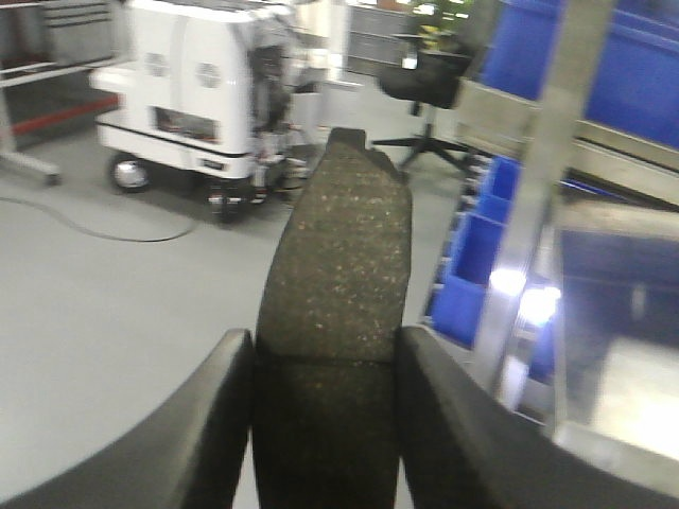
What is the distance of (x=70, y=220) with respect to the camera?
218.8cm

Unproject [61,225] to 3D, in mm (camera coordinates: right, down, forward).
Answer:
(-1082, -26, 2150)

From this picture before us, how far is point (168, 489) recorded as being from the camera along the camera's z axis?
0.210 feet

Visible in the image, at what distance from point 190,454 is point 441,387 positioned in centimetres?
4.3

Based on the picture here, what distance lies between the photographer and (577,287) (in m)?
0.60

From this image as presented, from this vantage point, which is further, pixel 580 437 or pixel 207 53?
pixel 207 53

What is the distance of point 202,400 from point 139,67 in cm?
219.3

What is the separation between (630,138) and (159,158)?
1868mm

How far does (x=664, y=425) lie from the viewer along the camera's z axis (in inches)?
16.81

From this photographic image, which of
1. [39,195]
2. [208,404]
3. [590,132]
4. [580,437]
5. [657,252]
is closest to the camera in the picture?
[208,404]

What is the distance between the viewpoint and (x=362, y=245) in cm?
11.8

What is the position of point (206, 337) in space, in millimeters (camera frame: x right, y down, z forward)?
(-377, 334, 1649)

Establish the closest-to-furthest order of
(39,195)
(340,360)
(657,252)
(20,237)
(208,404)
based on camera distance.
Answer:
(208,404) < (340,360) < (657,252) < (20,237) < (39,195)

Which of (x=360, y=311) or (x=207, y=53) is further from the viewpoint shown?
(x=207, y=53)

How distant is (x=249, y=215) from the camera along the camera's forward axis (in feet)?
7.68

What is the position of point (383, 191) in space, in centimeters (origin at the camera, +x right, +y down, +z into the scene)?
(1.4, -1.0, 12.7)

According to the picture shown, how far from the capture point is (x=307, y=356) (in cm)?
11.1

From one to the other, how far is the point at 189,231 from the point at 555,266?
176.4 centimetres

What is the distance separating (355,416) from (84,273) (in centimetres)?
198.0

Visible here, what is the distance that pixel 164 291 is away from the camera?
6.031ft

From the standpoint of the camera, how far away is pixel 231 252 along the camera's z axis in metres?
2.08

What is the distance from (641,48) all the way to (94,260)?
181.2 cm

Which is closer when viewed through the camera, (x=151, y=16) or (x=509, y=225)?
(x=509, y=225)
